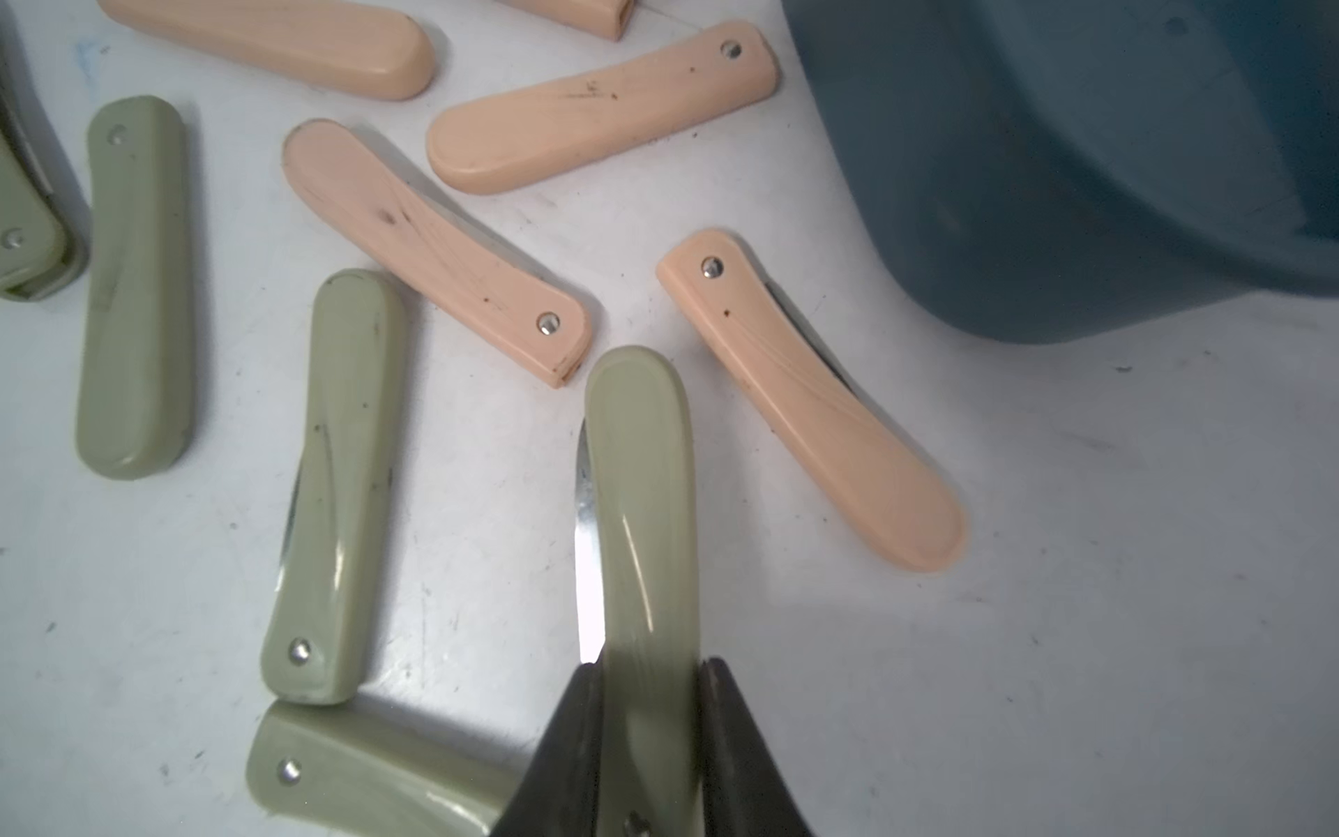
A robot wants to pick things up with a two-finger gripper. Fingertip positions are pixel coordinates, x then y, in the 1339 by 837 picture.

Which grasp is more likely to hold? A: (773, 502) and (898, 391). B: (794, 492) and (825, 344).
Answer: A

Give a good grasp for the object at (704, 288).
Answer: [[748, 455], [870, 378]]

